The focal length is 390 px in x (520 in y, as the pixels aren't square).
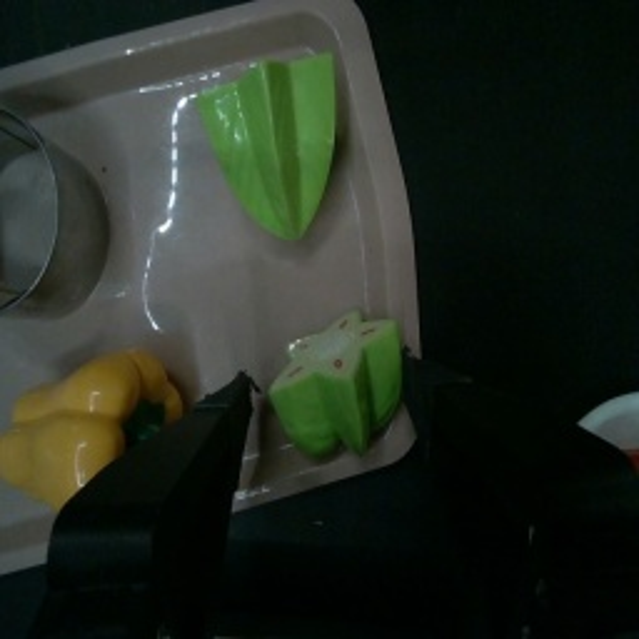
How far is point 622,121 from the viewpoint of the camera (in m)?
0.167

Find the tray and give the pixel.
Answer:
(375,175)

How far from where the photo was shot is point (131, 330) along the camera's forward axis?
0.165 metres

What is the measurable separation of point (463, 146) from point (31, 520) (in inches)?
8.59

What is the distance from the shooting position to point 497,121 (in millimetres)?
166

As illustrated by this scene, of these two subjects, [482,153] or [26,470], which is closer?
[26,470]

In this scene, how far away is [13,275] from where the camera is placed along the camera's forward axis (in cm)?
15.8

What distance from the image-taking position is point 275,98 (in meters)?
0.131

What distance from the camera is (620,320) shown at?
0.170 metres

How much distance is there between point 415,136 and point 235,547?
0.155 metres

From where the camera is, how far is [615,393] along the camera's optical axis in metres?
0.172

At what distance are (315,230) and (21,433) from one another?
0.120 m

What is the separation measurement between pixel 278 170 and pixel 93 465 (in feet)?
0.301

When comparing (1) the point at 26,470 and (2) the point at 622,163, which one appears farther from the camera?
(2) the point at 622,163

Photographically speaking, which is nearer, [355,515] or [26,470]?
[26,470]

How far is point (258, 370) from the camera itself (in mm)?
167

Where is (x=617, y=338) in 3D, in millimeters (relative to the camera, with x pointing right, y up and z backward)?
(131, -5, -171)

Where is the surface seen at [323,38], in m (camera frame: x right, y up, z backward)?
(0.001, 0.088, -0.161)
